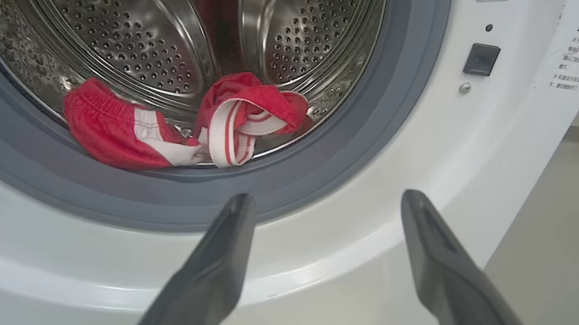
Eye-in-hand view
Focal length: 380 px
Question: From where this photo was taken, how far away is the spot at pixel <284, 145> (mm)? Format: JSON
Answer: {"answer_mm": 337}

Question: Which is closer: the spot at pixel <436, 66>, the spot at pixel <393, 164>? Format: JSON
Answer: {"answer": "spot at pixel <436, 66>"}

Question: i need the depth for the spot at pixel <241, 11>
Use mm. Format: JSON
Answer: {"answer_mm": 489}

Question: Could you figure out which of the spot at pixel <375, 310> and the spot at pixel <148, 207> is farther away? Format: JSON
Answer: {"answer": "spot at pixel <375, 310>"}

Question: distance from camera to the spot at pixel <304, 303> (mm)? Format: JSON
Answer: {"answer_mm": 365}

